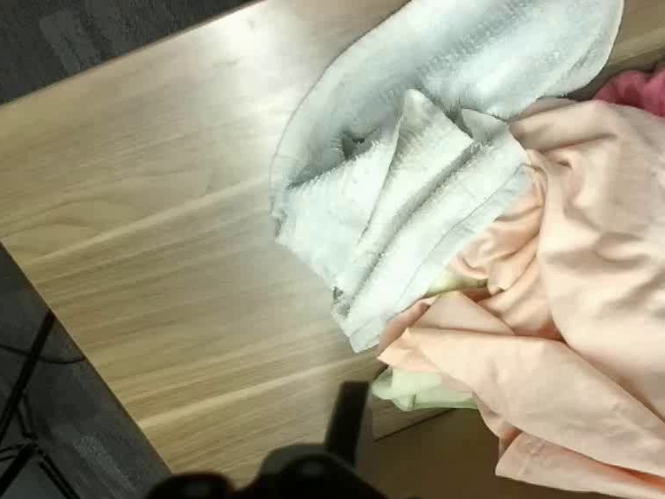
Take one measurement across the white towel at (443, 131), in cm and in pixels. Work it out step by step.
True size ≈ 15.2 cm
Opposite edges: (354, 43), (514, 200)
Size in pixels = √((514 − 354)² + (200 − 43)²) = 224 px
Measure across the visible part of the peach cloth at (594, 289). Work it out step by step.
True size ≈ 26.1 cm
Opposite edges: (537, 484), (646, 114)
Size in pixels = √((646 − 537)² + (484 − 114)²) = 386 px
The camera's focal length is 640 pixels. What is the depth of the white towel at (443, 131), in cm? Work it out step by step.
Depth = focal length × true size / size in pixels = 640 × 15.2 / 224 = 43.4 cm
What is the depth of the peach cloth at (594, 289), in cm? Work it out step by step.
Depth = focal length × true size / size in pixels = 640 × 26.1 / 386 = 43.3 cm
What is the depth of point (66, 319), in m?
0.53
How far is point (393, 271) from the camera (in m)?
0.47
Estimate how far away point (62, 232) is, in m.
0.49
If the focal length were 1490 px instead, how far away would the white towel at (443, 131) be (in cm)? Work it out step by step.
Depth = focal length × true size / size in pixels = 1490 × 15.2 / 224 = 101.1 cm
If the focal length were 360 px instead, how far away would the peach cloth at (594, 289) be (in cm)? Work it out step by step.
Depth = focal length × true size / size in pixels = 360 × 26.1 / 386 = 24.3 cm
